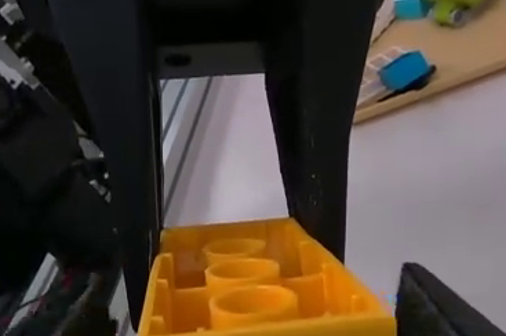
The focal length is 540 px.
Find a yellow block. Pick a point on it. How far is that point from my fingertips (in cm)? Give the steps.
Where the fingertips would meet: at (253, 300), depth ≈ 9.5 cm
Yellow block: at (258, 331), depth ≈ 6.6 cm
Forward = object depth - fingertip depth = 6.6 - 9.5 = -2.9 cm
Right of the fingertips ≈ 0.0 cm
Down from the fingertips ≈ -0.7 cm
Distance = √(forward² + right² + down²) = √((-2.9)² + 0.0² + (-0.7)²) = 3.0 cm
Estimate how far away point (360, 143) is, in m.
0.467
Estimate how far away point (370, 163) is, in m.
0.442
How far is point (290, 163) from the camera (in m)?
0.127
